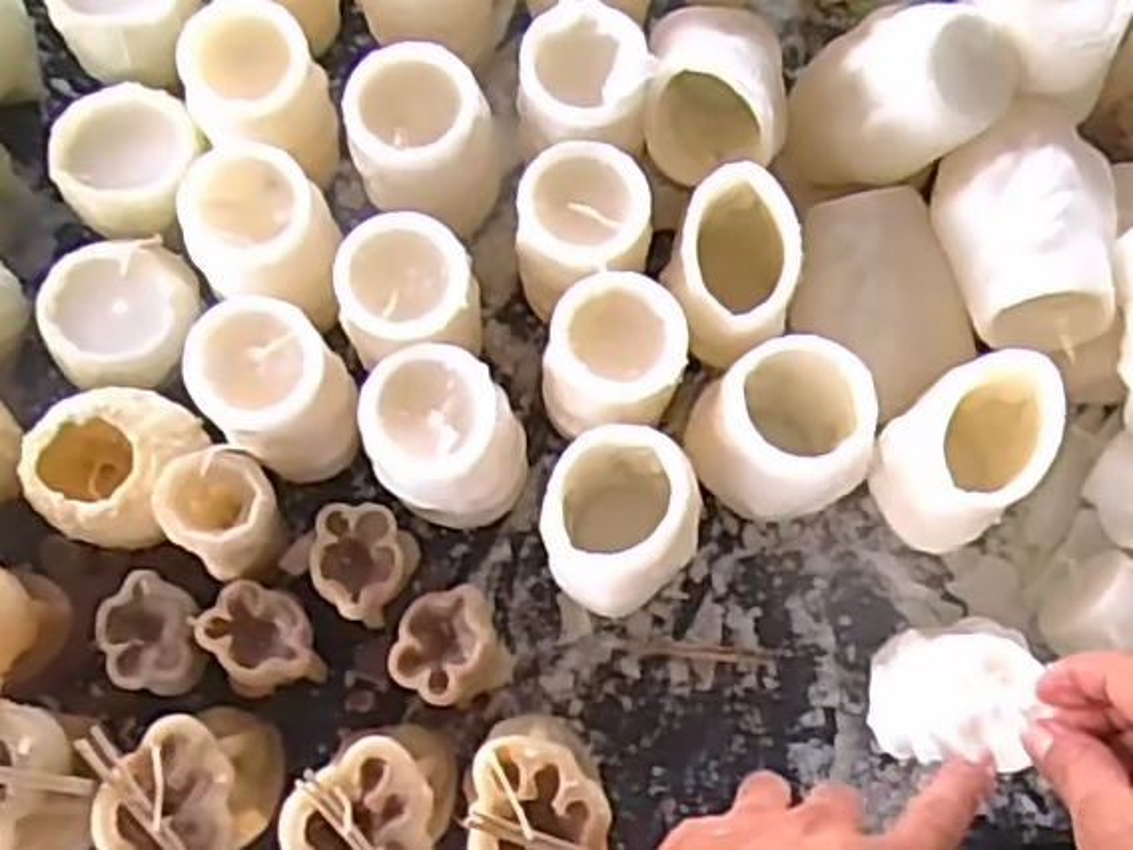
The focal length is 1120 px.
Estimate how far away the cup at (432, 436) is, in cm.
53.6
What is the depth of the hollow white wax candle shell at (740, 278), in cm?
54.2
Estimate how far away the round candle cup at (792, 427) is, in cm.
53.6
